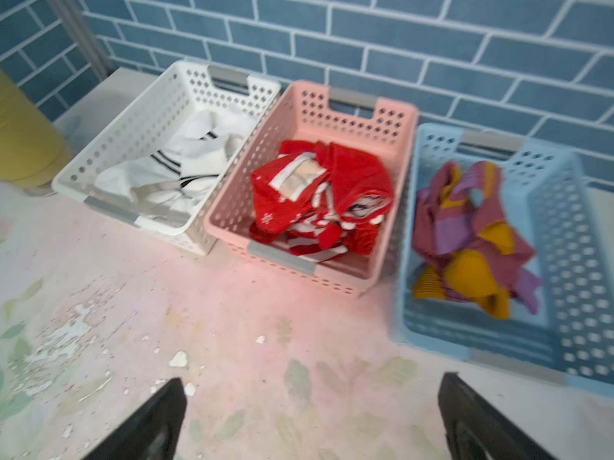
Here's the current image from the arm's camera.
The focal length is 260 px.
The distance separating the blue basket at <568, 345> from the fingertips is 37.5 centimeters.
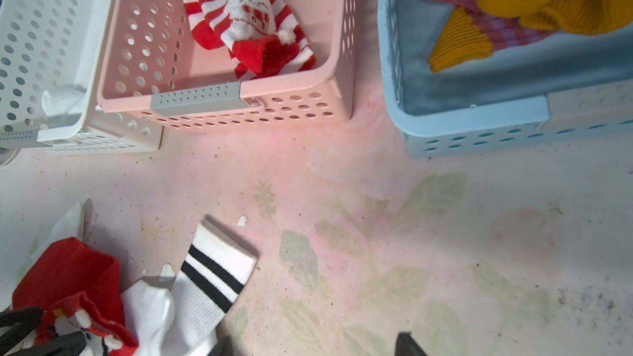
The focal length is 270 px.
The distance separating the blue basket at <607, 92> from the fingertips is 15.3 centimeters.
